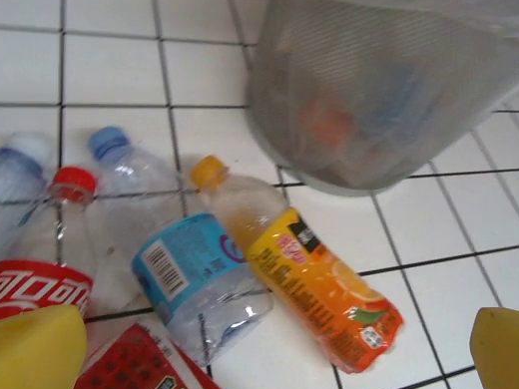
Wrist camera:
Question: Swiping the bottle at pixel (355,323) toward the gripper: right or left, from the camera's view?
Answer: Left.

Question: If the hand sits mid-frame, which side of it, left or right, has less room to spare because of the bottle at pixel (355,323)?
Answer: Right.

